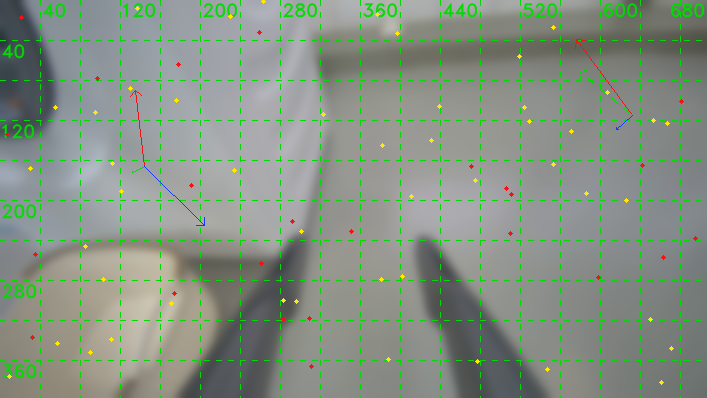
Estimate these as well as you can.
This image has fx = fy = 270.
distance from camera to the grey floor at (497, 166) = 21.2 inches
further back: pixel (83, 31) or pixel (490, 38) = Pixel (490, 38)
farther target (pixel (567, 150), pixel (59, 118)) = Pixel (567, 150)
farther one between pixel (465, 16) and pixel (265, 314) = Pixel (465, 16)
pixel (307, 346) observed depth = 14.7 inches
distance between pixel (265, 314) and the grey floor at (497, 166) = 22.7 inches
